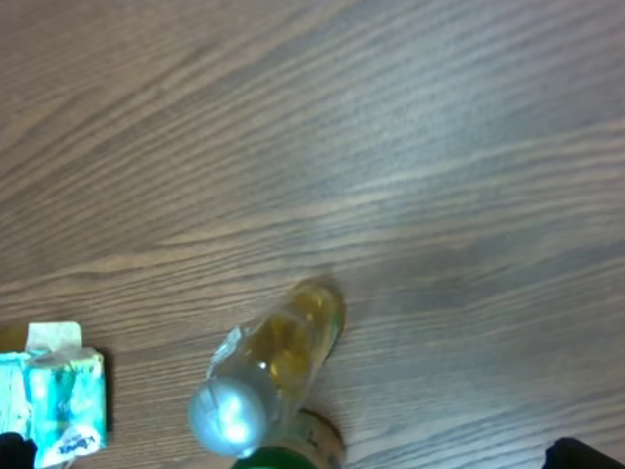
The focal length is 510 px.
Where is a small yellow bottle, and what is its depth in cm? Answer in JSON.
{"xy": [269, 357], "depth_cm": 21.4}
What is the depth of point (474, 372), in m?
0.327
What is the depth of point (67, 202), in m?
0.376
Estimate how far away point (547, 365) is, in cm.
31.7
